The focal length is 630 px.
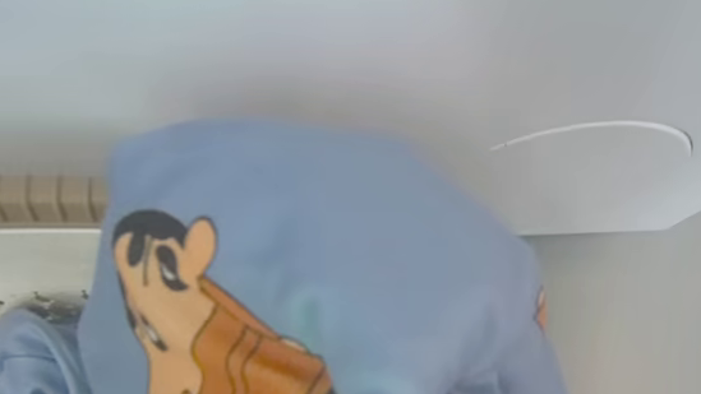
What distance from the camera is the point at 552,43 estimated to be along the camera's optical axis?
16.2 cm

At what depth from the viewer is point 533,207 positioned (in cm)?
28.6

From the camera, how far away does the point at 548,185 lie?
25.8 cm

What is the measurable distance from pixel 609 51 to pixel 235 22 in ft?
0.322

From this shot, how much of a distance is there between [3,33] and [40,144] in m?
0.047

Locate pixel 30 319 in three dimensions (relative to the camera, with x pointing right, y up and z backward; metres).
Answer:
(-0.091, -0.035, -0.183)

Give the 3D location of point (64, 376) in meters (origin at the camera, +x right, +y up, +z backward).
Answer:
(-0.082, -0.052, -0.182)

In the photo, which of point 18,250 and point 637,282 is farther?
point 637,282

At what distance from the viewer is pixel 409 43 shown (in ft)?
0.507

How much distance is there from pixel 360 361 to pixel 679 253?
0.347m

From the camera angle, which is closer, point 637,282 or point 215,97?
point 215,97

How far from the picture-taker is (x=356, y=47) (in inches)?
6.06

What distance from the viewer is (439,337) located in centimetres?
8.9

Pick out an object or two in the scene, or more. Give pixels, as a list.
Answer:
- clothes (305, 250)

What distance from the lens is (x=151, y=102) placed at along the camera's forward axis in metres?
0.163

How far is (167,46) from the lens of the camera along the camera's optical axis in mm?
144

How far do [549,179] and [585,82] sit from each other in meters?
0.077

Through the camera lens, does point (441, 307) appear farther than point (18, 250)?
No
